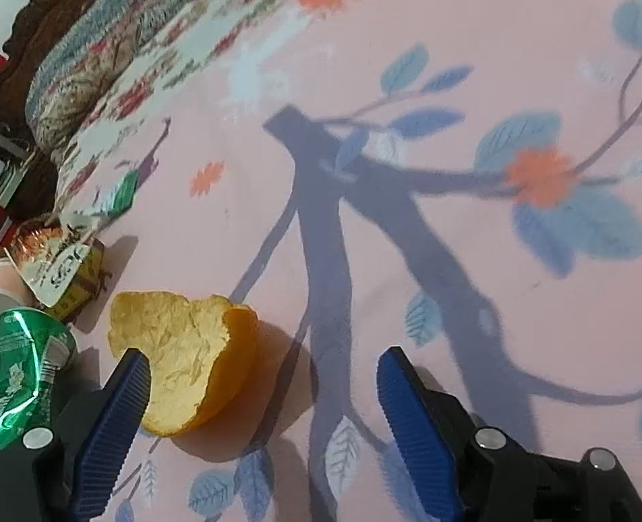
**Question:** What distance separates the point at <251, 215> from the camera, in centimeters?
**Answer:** About 21.3 cm from the camera.

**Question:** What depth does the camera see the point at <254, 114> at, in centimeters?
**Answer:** Maybe 27.9 cm.

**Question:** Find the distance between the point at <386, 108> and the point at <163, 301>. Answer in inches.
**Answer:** It comes to 5.6 in.

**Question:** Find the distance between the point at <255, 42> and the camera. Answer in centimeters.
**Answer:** The point at <255, 42> sits about 38.3 cm away.

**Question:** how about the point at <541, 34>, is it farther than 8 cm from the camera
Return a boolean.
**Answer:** true

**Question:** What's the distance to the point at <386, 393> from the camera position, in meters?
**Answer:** Around 0.112 m.

